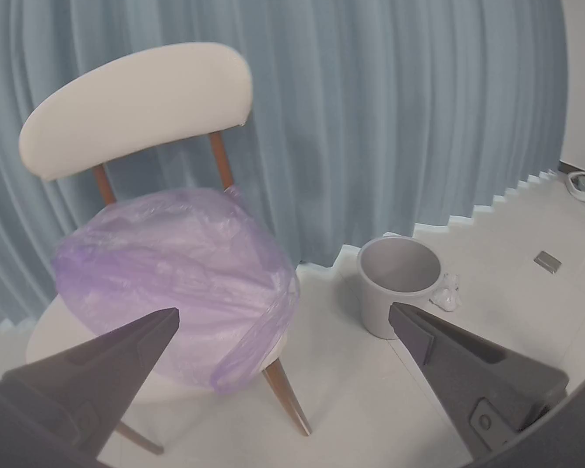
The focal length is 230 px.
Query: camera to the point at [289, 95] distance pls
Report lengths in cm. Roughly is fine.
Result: approx. 56 centimetres
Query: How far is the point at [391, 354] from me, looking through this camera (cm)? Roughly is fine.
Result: approx. 60 centimetres
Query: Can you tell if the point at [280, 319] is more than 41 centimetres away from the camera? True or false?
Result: false
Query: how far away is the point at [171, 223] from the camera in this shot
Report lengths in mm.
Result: approx. 326 millimetres
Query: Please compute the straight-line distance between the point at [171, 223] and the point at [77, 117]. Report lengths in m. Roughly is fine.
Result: approx. 0.33 metres
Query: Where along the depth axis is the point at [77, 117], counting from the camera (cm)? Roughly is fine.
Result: approx. 30 centimetres
